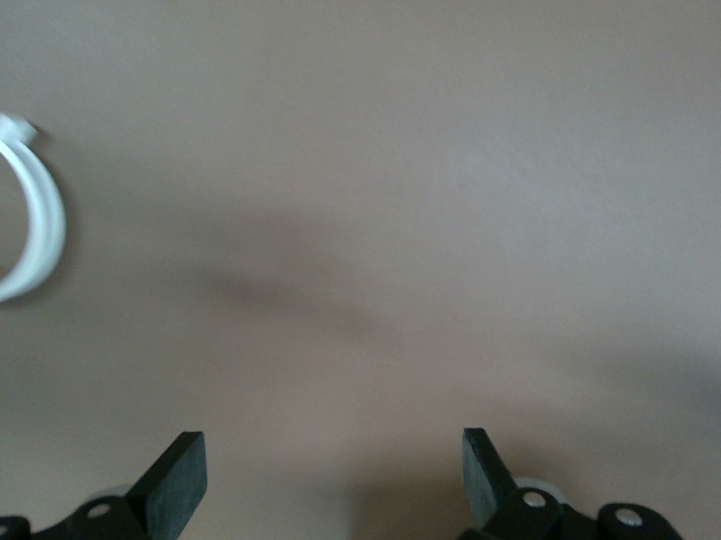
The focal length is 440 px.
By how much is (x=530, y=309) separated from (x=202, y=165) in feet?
1.042

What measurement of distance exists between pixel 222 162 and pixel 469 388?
0.304 meters

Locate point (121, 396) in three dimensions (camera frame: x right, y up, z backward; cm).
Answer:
(-23.3, -11.7, -41.6)

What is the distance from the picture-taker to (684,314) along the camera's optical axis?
400mm

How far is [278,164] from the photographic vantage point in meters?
0.372

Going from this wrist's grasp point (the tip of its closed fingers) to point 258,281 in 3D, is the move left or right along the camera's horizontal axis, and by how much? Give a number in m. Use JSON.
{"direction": "left", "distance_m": 0.085}

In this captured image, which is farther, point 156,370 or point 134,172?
point 156,370

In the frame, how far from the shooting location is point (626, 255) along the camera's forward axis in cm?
38.9

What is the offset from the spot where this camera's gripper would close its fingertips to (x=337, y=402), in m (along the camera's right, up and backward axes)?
(-0.015, -0.060, -0.254)

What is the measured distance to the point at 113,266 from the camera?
39.0cm

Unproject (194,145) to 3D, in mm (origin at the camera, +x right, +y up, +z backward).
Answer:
(-144, 110, -369)

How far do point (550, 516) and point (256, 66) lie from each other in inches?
14.44

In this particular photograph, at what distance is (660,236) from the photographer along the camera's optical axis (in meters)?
0.386

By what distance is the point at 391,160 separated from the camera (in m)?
0.372

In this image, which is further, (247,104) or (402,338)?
(402,338)

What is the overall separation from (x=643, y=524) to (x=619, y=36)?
38.8cm

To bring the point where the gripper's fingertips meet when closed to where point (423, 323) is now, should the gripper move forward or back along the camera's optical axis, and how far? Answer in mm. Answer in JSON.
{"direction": "forward", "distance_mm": 238}

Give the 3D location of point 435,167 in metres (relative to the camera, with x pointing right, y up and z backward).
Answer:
(0.061, 0.092, -0.373)

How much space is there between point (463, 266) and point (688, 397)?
10.20 inches

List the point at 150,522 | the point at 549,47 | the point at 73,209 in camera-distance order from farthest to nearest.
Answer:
the point at 73,209, the point at 549,47, the point at 150,522

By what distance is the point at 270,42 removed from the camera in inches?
13.86

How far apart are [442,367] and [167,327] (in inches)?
10.17

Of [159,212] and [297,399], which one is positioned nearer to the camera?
[159,212]

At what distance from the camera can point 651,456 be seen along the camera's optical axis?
0.430 meters

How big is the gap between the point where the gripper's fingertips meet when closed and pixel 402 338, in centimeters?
24.5

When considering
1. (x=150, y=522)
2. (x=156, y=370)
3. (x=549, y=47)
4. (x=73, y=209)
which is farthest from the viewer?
(x=156, y=370)

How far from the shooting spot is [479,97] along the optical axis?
1.185 feet
